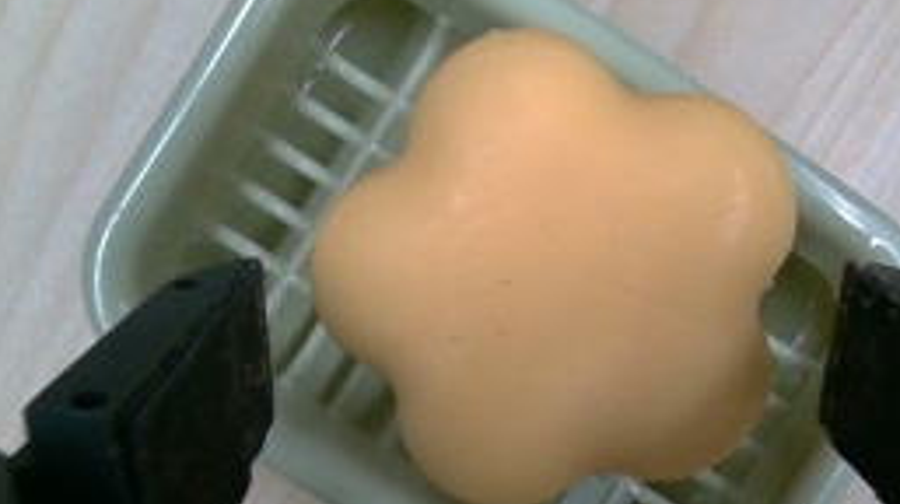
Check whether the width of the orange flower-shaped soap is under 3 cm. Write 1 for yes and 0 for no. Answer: 0
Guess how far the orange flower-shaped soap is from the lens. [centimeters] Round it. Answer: 8
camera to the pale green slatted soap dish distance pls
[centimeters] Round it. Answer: 11
